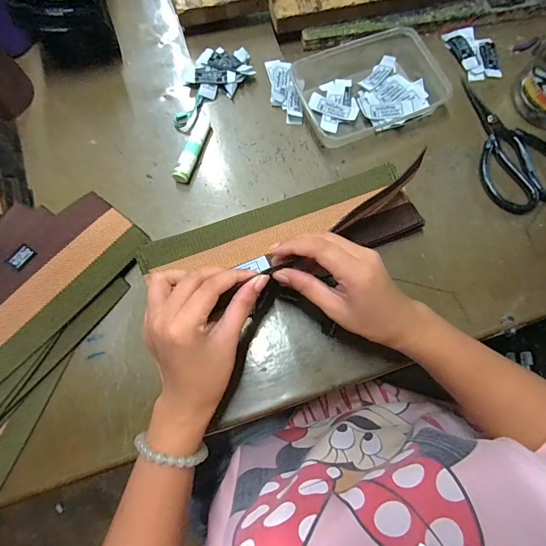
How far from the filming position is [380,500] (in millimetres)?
238

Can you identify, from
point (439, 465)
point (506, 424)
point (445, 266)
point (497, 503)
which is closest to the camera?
point (497, 503)

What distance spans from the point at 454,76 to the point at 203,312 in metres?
0.443

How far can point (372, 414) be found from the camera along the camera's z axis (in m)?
0.428

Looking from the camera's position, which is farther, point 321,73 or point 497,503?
point 321,73

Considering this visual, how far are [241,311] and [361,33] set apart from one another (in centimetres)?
40.5

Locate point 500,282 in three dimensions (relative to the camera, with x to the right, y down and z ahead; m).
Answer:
(0.249, 0.010, 0.392)

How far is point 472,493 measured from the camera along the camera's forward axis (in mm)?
218

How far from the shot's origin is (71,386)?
367 millimetres

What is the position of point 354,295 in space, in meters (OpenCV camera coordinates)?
(0.062, 0.017, 0.277)

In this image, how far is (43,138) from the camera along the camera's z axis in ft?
1.421

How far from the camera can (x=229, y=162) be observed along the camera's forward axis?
430 millimetres

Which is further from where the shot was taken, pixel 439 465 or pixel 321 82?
pixel 321 82

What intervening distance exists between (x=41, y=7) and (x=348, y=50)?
0.338 metres

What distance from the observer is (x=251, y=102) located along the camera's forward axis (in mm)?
453

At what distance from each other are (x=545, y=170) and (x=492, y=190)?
0.241 feet

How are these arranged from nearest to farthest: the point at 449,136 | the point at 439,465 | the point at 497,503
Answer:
1. the point at 497,503
2. the point at 439,465
3. the point at 449,136

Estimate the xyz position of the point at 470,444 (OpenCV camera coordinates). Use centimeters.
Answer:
(13.9, 12.0, 25.6)

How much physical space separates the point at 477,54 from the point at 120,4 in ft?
1.580

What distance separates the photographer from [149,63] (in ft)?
1.512

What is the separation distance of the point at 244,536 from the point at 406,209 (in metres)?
0.328

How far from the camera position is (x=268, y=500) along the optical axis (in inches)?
11.27

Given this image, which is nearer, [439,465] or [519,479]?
[519,479]
